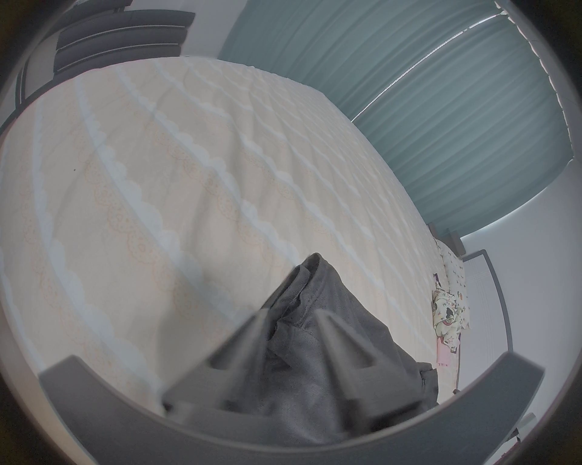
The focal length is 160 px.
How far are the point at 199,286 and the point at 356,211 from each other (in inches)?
11.21

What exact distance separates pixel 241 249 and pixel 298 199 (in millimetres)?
105

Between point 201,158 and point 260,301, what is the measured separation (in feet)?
0.491

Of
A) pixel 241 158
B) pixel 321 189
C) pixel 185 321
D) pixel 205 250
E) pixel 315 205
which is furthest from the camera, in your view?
pixel 321 189

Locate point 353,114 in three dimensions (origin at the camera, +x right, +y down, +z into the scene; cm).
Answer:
(54.4, -101.6, 110.1)

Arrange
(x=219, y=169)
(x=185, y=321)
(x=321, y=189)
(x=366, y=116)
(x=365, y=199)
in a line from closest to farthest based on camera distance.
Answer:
(x=185, y=321) → (x=219, y=169) → (x=321, y=189) → (x=365, y=199) → (x=366, y=116)

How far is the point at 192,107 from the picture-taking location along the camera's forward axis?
16.3 centimetres

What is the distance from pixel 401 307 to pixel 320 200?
0.276m

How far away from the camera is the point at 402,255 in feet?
1.198

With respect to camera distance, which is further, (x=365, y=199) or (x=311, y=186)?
(x=365, y=199)

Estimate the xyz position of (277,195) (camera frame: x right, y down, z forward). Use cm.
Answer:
(-1.5, -4.4, 18.4)

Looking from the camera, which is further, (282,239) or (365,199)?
(365,199)

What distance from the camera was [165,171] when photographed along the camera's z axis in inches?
4.46

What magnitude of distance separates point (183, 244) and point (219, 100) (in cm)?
25.0

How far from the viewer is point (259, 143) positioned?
0.666ft

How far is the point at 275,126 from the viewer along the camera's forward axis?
255 mm

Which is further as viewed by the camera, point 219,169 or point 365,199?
point 365,199

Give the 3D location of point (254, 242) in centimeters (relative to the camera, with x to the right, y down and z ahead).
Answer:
(-3.3, 0.9, 14.3)

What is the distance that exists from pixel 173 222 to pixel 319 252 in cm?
15.4

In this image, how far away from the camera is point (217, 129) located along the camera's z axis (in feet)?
0.552

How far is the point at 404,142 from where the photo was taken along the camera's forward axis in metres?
1.058

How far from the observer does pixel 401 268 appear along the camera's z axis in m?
0.331

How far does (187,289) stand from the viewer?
94mm
